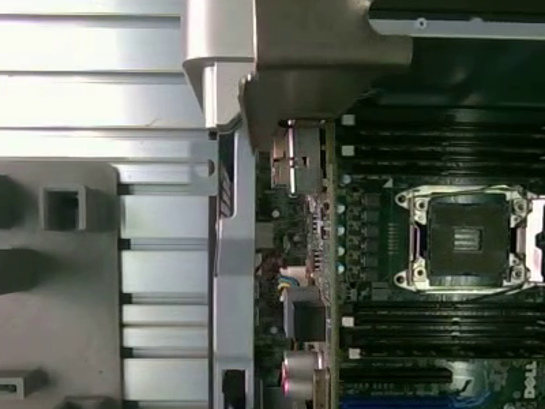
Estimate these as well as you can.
> Depth reading at the CPU socket at column 468, row 237, in centimeters? Format: JSON
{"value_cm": 37.2}
> will need to grip the CPU socket at column 468, row 237, how wide is it
Answer in centimeters. Format: JSON
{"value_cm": 7.9}
